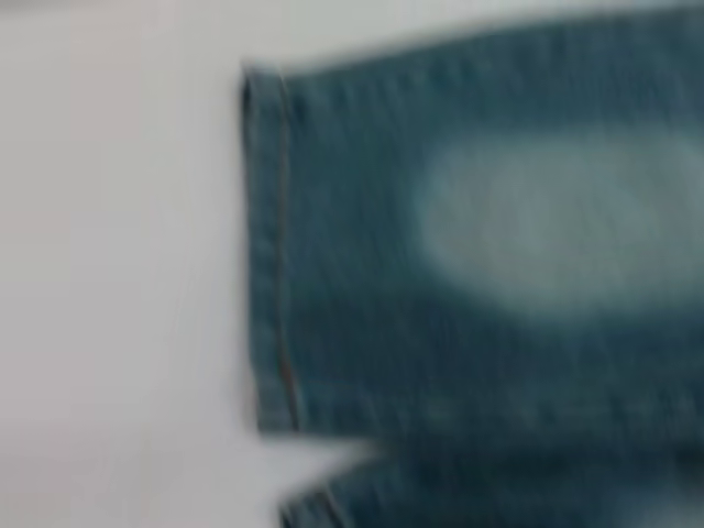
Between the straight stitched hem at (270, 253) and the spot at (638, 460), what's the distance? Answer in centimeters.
Approx. 19.9 cm.

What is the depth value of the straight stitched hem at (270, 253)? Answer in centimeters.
Approx. 35.0 cm.

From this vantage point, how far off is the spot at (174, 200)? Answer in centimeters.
Approx. 35.8 cm.

